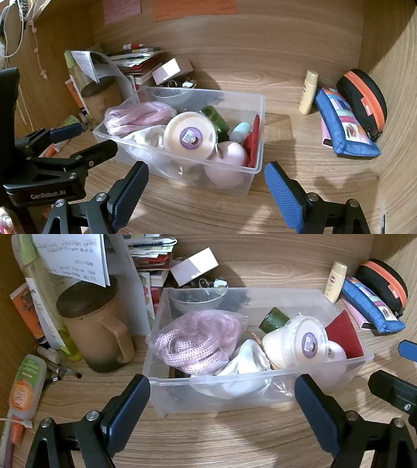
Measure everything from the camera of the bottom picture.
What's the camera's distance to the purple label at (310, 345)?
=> 20.4 cm.
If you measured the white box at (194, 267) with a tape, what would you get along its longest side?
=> 7.6 cm.
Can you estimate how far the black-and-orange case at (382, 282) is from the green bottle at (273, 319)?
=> 32.6 cm.
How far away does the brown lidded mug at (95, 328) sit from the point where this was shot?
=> 19.6 cm.
